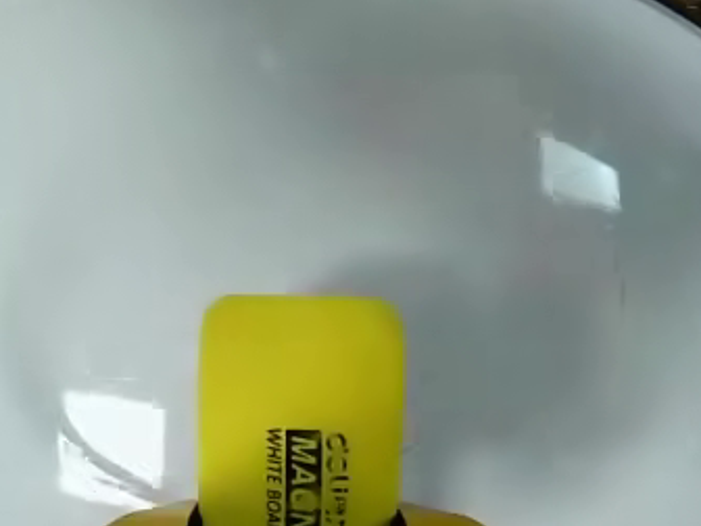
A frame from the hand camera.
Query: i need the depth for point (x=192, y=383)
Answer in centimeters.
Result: 16.0 cm
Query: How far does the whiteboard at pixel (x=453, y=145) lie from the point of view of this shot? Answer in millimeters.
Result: 192 mm
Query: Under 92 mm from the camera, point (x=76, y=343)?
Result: no
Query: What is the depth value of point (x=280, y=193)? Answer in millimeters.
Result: 179 mm
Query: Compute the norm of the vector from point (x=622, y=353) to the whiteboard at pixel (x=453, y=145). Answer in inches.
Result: 5.0 in
